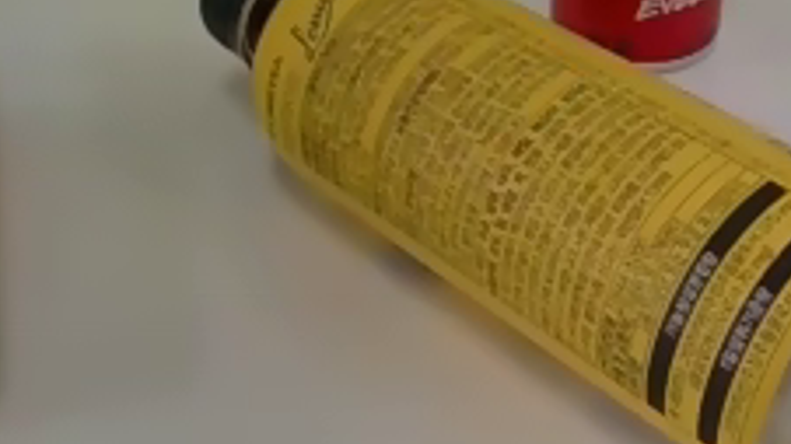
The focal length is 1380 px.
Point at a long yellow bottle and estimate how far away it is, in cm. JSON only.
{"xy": [743, 302], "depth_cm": 24.8}
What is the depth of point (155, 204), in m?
0.351
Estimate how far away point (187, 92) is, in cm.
39.4
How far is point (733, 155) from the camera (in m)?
0.267
